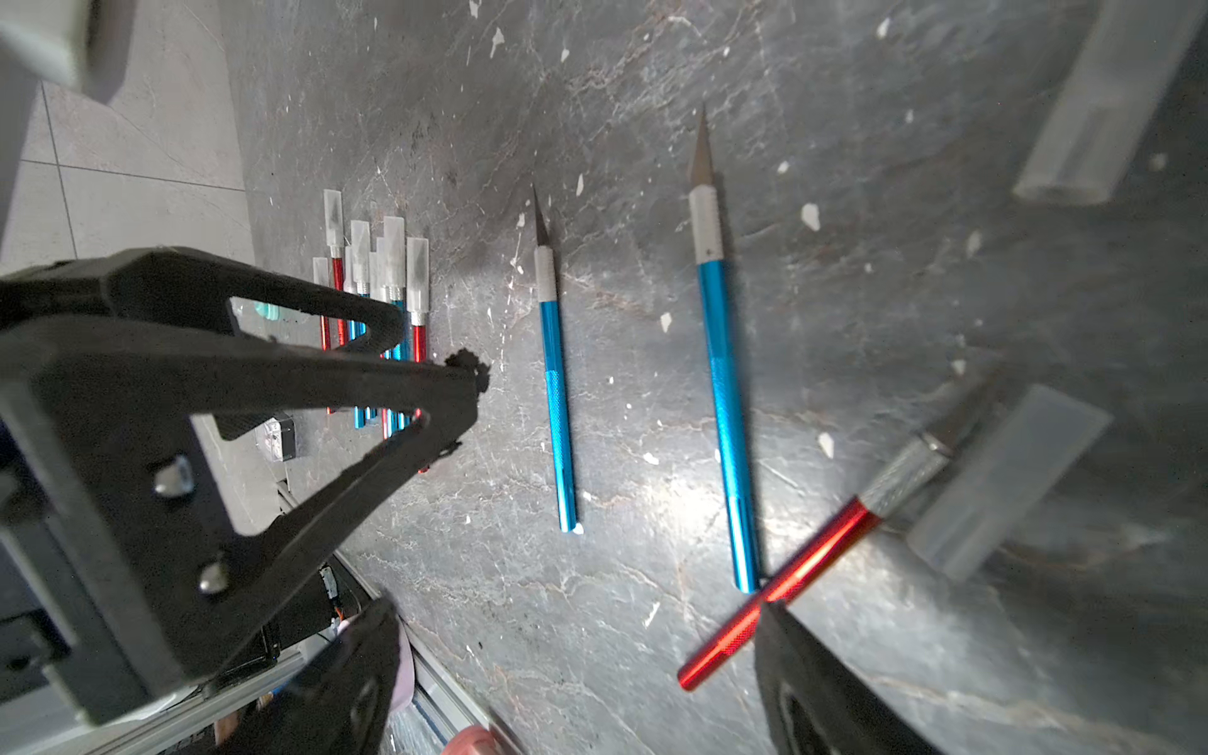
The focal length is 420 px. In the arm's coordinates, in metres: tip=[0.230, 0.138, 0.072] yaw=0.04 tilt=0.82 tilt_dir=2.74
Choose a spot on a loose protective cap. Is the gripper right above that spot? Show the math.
Loose protective cap: at (1007, 483)
Where the gripper would land: (721, 518)
Gap right in the image ≈ 0.064 m
Gap up in the image ≈ 0.030 m
Image right, in the arm's axes = (cos(yaw), sin(yaw)) = (cos(0.04), sin(0.04)) = (0.999, 0.040)
Image up, in the arm's axes = (-sin(yaw), cos(yaw)) = (-0.040, 0.999)
Move = gap right × image right + gap up × image up = 0.064 × (0.999, 0.040) + 0.030 × (-0.040, 0.999) = (0.063, 0.033) m
New position = tip + move = (0.230, 0.138) + (0.063, 0.033) = (0.293, 0.171) m
Distance to move = √(0.063² + 0.033²) = 0.071 m
Lined up (within 0.02 m)? 0.071 ≥ 0.02, so no
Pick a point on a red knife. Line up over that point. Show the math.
Red knife: at (804, 568)
Where the gripper would land: (721, 518)
Gap right in the image ≈ 0.027 m
Gap up in the image ≈ -0.002 m
Image right, in the arm's axes = (cos(yaw), sin(yaw)) = (cos(0.04), sin(0.04)) = (0.999, 0.040)
Image up, in the arm's axes = (-sin(yaw), cos(yaw)) = (-0.040, 0.999)
Move = gap right × image right + gap up × image up = 0.027 × (0.999, 0.040) + (-0.002) × (-0.040, 0.999) = (0.027, -0.001) m
New position = tip + move = (0.230, 0.138) + (0.027, -0.001) = (0.257, 0.137) m
Distance to move = √(0.027² + (-0.001)²) = 0.027 m
Lined up before moving (within 0.02 m)? 0.027 ≥ 0.02, so no
